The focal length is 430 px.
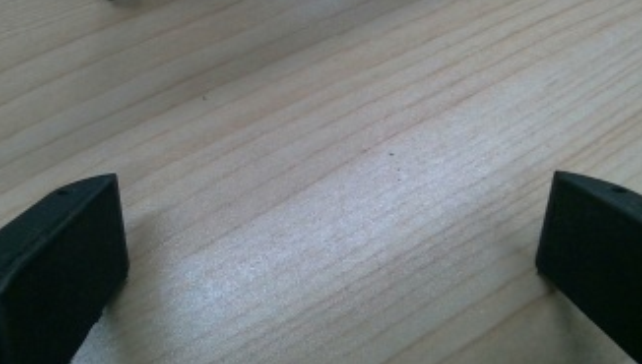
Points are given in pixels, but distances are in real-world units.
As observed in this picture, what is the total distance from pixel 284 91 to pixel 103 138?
64mm

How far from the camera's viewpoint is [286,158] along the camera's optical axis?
138 mm

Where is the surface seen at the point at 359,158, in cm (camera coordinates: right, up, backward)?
(1.2, 0.8, -13.9)

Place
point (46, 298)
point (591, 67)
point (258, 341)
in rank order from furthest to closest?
1. point (591, 67)
2. point (258, 341)
3. point (46, 298)

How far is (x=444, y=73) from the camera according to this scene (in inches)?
6.12

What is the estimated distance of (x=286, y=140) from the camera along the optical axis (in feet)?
0.462

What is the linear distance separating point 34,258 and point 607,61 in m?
0.186

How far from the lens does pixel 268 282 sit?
0.399 ft

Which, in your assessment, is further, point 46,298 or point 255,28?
point 255,28

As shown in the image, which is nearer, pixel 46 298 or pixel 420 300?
pixel 46 298

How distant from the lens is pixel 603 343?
0.119 m

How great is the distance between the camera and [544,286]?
12.6 centimetres

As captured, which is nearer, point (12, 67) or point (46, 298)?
point (46, 298)

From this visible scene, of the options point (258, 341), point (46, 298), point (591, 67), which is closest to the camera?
point (46, 298)

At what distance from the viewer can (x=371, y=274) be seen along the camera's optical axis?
4.89 inches

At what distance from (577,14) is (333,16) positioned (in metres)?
0.095

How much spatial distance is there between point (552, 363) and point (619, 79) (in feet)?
0.339

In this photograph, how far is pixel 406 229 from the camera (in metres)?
0.131

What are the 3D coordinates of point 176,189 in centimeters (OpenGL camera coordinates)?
(-4.6, -0.2, -13.2)

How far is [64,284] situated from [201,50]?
0.351 feet

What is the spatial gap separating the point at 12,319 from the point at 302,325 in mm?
74

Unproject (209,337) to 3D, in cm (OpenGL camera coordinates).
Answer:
(-3.0, -4.2, -11.5)

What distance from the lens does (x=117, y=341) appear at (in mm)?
113
